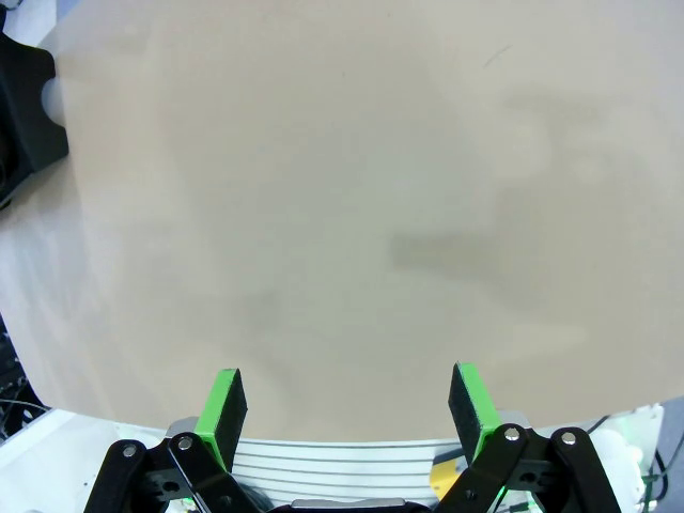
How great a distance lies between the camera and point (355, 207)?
0.307 meters

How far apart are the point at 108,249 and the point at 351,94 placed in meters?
0.337

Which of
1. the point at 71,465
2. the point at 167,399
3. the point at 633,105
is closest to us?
the point at 633,105

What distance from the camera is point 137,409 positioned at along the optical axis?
1.591ft

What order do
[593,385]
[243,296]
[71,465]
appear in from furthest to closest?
[71,465], [243,296], [593,385]

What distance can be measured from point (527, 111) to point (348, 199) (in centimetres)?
15.5

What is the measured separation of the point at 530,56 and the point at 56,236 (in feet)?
1.950

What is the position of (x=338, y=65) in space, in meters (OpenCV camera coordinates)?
(-0.003, -0.156, 0.278)

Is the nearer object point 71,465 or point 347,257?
point 347,257

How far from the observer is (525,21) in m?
0.225

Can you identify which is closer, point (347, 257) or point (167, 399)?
point (347, 257)

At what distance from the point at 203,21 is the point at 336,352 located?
33.5cm

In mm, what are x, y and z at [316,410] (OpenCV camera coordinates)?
(-26, 149, 377)

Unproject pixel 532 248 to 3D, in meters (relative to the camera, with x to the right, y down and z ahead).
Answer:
(0.145, -0.013, 0.272)

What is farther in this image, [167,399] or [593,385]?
[167,399]

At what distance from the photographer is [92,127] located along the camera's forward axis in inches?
14.63

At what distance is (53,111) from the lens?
1.270ft

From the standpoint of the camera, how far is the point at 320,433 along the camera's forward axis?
385 mm

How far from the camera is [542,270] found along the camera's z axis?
0.274m

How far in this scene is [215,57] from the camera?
0.305 meters

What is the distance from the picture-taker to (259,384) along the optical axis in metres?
0.390

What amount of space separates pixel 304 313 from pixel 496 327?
0.168 meters

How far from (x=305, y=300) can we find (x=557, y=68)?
28.4 cm
